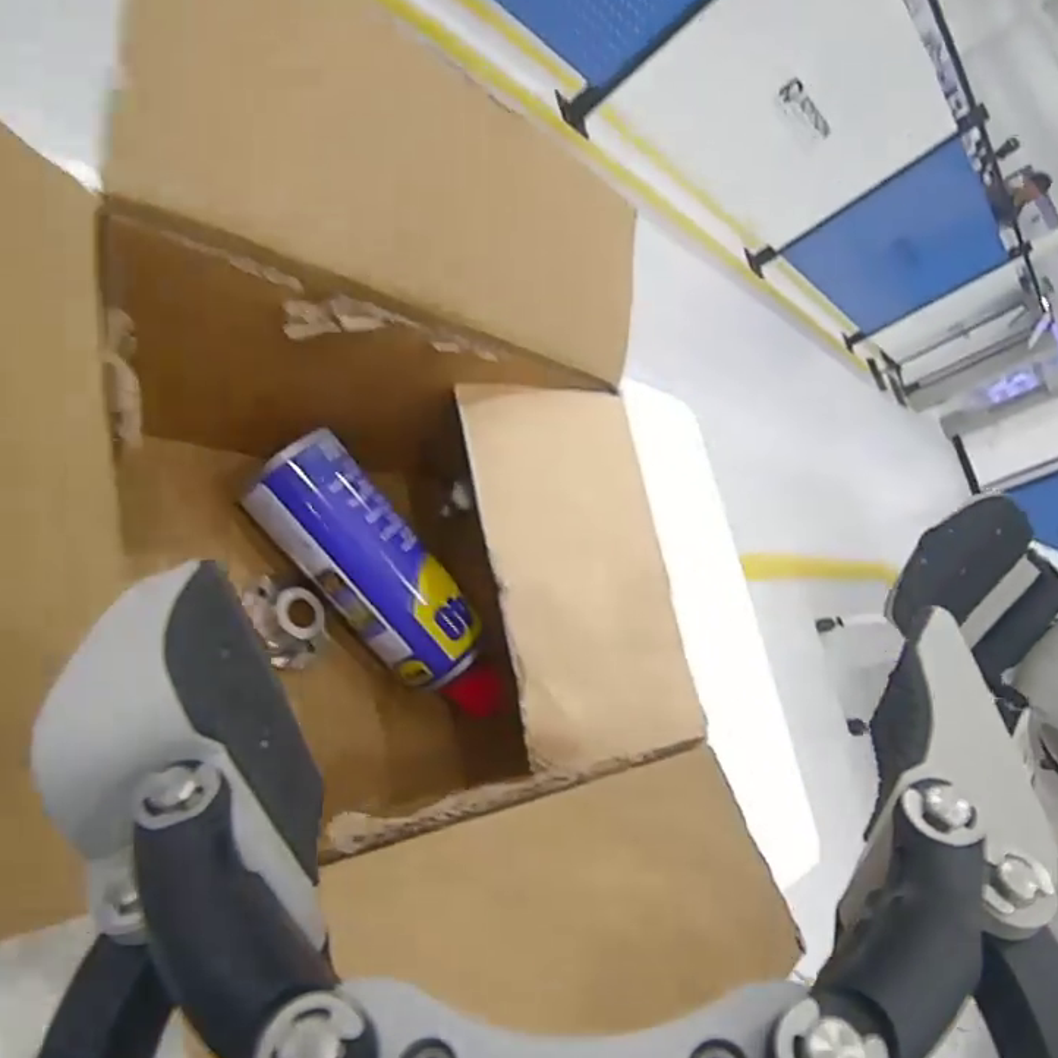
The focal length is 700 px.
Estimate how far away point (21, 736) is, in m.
0.152
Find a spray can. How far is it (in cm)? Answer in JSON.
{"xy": [314, 498], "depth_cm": 38.2}
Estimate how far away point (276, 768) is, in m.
0.093
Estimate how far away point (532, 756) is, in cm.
34.5
